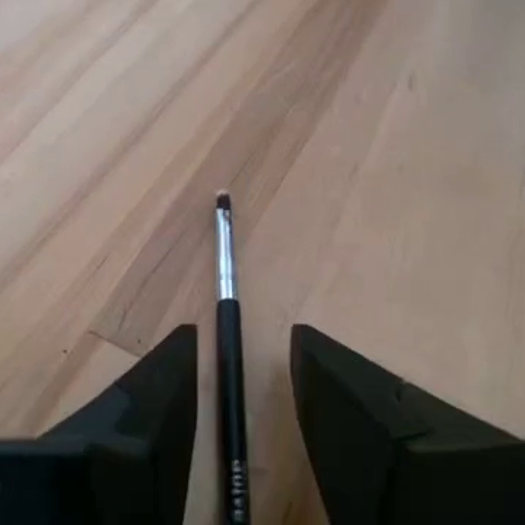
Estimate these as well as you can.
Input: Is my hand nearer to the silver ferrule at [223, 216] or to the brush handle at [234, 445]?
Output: Go with the brush handle.
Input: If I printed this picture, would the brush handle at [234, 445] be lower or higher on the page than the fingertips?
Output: The brush handle at [234, 445] is lower in the picture.
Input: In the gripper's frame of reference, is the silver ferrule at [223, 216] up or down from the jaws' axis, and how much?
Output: It's 2.2 cm up in the gripper's frame.
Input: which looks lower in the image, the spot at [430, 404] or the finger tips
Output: The spot at [430, 404] is lower in the image.
